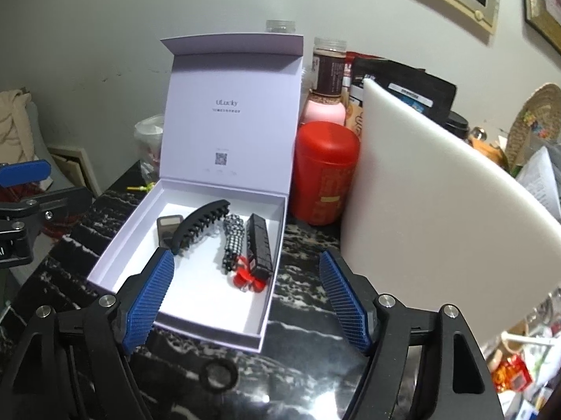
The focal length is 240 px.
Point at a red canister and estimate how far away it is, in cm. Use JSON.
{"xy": [327, 148], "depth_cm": 31.6}
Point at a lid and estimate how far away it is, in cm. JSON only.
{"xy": [233, 98], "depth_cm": 36.7}
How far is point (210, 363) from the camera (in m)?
0.222
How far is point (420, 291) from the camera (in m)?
0.170
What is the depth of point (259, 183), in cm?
37.8
